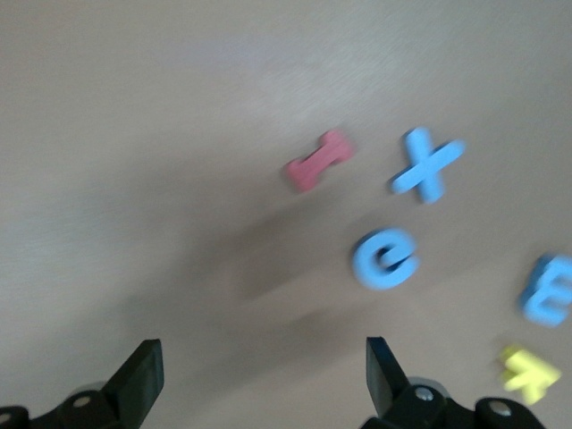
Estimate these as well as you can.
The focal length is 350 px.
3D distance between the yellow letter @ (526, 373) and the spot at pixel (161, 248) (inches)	8.8
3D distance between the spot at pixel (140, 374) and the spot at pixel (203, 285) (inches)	2.7
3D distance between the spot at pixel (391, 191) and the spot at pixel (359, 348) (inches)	3.7
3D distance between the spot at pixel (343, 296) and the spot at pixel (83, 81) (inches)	6.9
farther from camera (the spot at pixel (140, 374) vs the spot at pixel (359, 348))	spot at pixel (359, 348)
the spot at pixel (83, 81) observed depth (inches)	6.6
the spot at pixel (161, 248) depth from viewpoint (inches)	7.4
